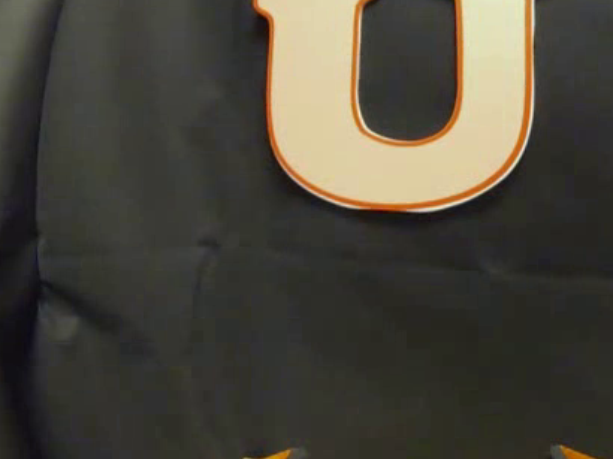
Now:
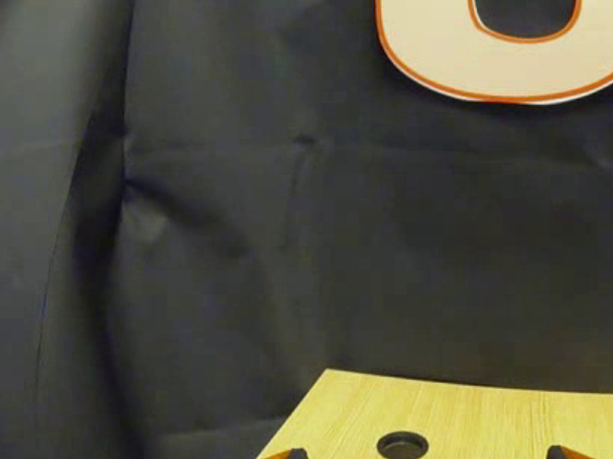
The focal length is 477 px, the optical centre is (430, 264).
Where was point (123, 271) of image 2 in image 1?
[44, 368]
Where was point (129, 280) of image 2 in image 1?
[50, 377]
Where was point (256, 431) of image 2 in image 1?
out of view
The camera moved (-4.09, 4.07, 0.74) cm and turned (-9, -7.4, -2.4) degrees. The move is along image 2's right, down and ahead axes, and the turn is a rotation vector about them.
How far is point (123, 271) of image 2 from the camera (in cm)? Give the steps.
In image 1: (44, 368)
Lens distortion: too large to triangulate
Depth: about 47.4 cm
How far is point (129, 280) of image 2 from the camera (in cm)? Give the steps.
In image 1: (50, 377)
Lens distortion: too large to triangulate
Depth: about 48.1 cm
